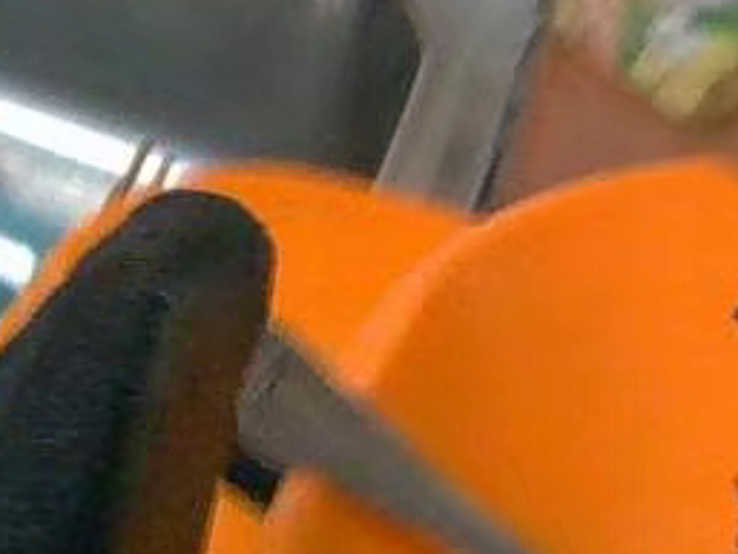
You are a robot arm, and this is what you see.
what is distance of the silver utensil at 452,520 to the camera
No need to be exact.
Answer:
17 centimeters
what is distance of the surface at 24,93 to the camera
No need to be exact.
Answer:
52 centimeters
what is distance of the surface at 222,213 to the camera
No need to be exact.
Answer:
10 centimeters
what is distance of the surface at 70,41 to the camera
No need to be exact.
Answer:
51 centimeters
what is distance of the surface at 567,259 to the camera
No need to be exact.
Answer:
22 centimeters
